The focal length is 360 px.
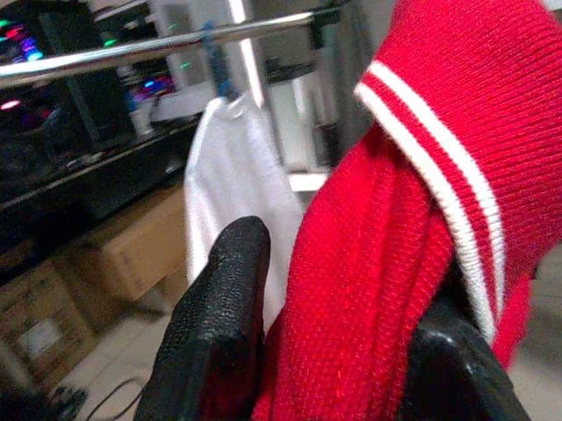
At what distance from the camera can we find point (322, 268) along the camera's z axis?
0.063 metres

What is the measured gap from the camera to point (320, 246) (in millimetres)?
65

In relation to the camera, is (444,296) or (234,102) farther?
(234,102)

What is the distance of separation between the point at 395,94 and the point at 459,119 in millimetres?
13

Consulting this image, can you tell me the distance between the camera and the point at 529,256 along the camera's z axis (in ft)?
0.221

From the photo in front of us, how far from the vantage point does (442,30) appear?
0.234ft

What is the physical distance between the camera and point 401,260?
58mm

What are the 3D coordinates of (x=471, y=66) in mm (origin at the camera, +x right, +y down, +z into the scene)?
(36, -28, 66)

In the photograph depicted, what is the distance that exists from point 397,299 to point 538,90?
46 mm

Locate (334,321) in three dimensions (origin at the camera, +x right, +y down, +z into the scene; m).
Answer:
(0.008, 0.018, 0.058)

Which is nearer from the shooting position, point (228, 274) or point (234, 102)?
point (228, 274)

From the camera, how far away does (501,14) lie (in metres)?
0.067

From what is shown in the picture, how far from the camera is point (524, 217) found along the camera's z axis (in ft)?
0.200

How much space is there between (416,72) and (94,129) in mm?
1025

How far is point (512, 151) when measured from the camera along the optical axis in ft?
0.202

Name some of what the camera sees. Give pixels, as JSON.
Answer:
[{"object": "blue hanger", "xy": [215, 74]}, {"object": "metal rail", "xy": [159, 48]}]

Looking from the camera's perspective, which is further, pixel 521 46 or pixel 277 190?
pixel 277 190
